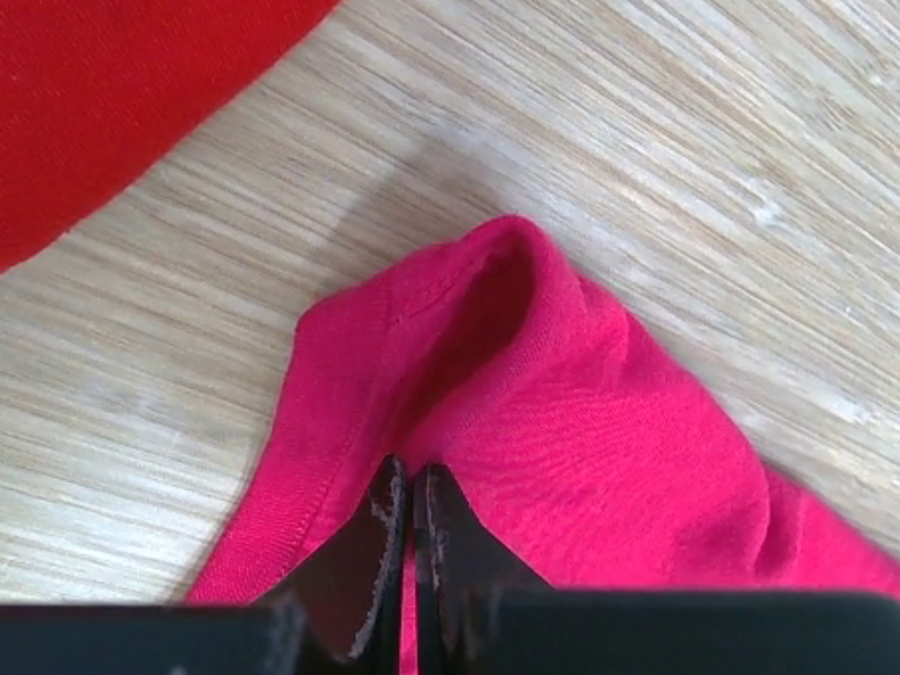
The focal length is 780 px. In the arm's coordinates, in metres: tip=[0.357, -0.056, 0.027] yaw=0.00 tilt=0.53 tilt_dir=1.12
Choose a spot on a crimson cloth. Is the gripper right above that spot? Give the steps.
Crimson cloth: pixel (4, 58)
Going straight down, the gripper lands at: (406, 458)
Error right in the picture ≈ -0.054 m
Error up in the picture ≈ 0.075 m
Picture right, in the arm's axes = (cos(yaw), sin(yaw)) = (cos(0.00), sin(0.00)) = (1.000, 0.000)
Picture up, in the arm's axes = (-sin(yaw), cos(yaw)) = (0.000, 1.000)
Move = error right × picture right + error up × picture up = -0.054 × (1.000, 0.000) + 0.075 × (0.000, 1.000) = (-0.054, 0.075) m
Target = tip + move = (0.357, -0.056) + (-0.054, 0.075) = (0.303, 0.019) m
Length of the move = √((-0.054)² + 0.075²) = 0.092 m
Lined up (within 0.02 m)? 0.092 ≥ 0.02, so no
